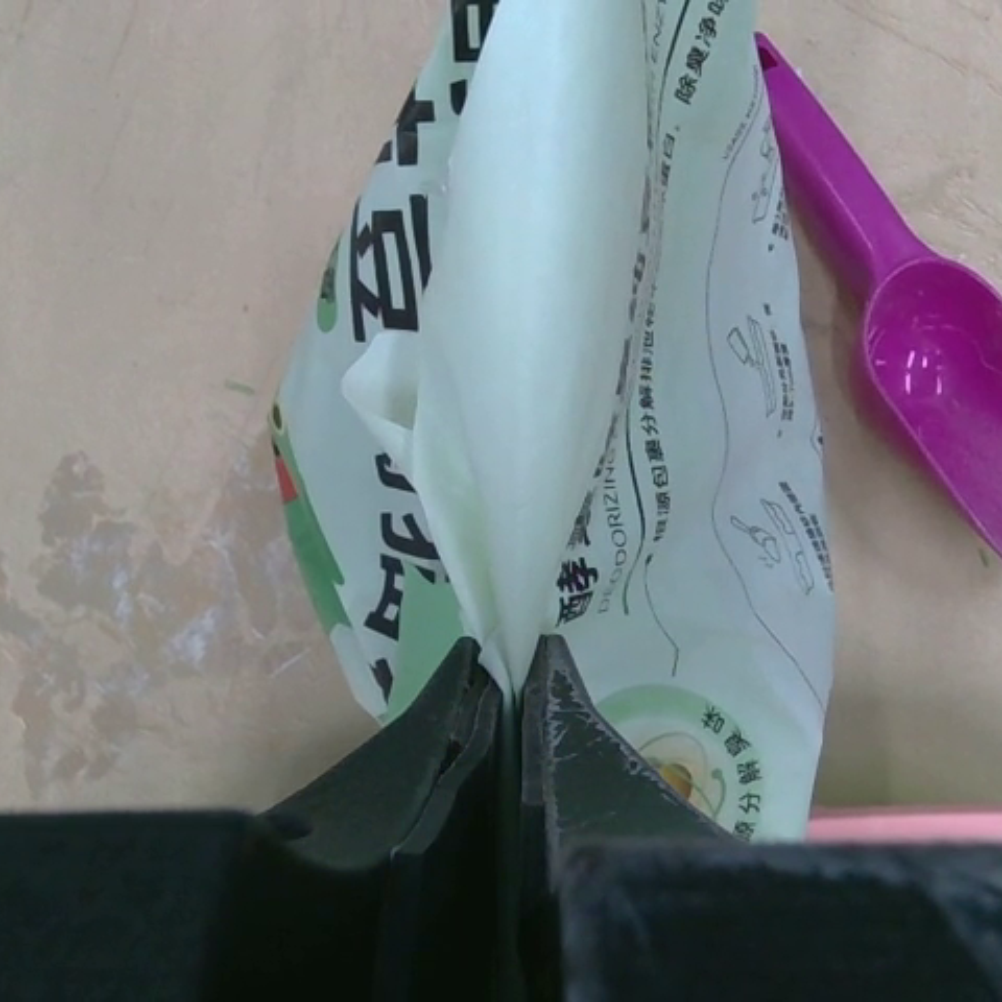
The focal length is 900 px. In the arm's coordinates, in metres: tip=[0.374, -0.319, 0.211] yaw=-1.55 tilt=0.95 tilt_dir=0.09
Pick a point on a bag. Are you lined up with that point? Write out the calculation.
Bag: at (547, 422)
Spot straight below the gripper: (590, 634)
Gap right in the picture ≈ 0.008 m (measured parallel to the ground, though from here the point appears left of the landing spot)
Gap up in the picture ≈ 0.034 m
Picture right, in the arm's axes = (cos(yaw), sin(yaw)) = (cos(-1.55), sin(-1.55)) = (0.021, -1.000)
Picture up, in the arm's axes = (-sin(yaw), cos(yaw)) = (1.000, 0.021)
Move = gap right × picture right + gap up × picture up = 0.008 × (0.021, -1.000) + 0.034 × (1.000, 0.021) = (0.034, -0.007) m
Goal = tip + move = (0.374, -0.319) + (0.034, -0.007) = (0.408, -0.326) m
Length of the move = √(0.034² + (-0.007)²) = 0.035 m
Lined up (within 0.02 m)? 0.035 ≥ 0.02, so no
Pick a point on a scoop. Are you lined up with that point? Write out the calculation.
Scoop: at (971, 401)
Spot straight below the gripper: (590, 634)
Gap right in the picture ≈ 0.136 m
Gap up in the picture ≈ 0.082 m
Picture right, in the arm's axes = (cos(yaw), sin(yaw)) = (cos(-1.55), sin(-1.55)) = (0.021, -1.000)
Picture up, in the arm's axes = (-sin(yaw), cos(yaw)) = (1.000, 0.021)
Move = gap right × picture right + gap up × picture up = 0.136 × (0.021, -1.000) + 0.082 × (1.000, 0.021) = (0.085, -0.134) m
Goal = tip + move = (0.374, -0.319) + (0.085, -0.134) = (0.459, -0.453) m
Length of the move = √(0.085² + (-0.134)²) = 0.159 m
Lined up (within 0.02 m)? 0.159 ≥ 0.02, so no
